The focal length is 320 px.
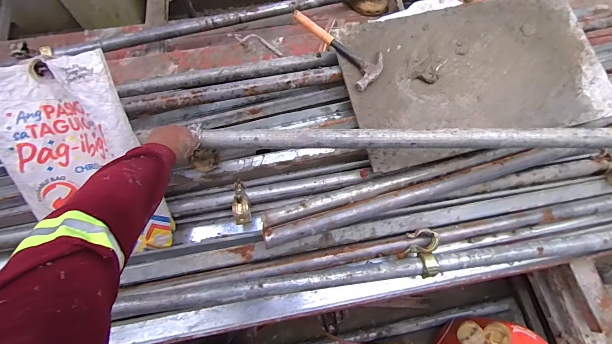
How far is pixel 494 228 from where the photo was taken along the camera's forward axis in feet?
3.010

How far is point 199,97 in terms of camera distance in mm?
923

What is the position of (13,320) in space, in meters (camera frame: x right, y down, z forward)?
(-0.598, 0.304, 0.653)

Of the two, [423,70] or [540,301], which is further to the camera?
[540,301]

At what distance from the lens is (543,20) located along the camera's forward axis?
967 mm

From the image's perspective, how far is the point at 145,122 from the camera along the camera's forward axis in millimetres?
1010

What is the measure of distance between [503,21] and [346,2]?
25.74 inches

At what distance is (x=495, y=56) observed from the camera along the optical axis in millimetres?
939

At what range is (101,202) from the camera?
1.565ft

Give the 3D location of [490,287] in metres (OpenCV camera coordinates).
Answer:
(0.807, 0.506, 1.394)

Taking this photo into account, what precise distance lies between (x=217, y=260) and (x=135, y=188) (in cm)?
42.3

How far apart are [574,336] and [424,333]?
1.594 ft

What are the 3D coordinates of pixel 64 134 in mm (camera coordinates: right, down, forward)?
(-574, -90, 758)

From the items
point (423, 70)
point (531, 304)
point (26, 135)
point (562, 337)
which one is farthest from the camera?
point (531, 304)

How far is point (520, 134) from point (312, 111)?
54.9 centimetres

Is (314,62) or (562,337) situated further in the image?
(562,337)

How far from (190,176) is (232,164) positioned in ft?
0.398

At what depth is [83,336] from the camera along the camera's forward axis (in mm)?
789

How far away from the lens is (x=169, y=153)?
617 millimetres

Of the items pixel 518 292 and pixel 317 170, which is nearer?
pixel 317 170

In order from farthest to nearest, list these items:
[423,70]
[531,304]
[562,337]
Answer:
1. [531,304]
2. [562,337]
3. [423,70]

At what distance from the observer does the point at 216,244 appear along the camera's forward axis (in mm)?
898

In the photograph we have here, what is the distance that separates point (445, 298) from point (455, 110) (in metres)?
0.852
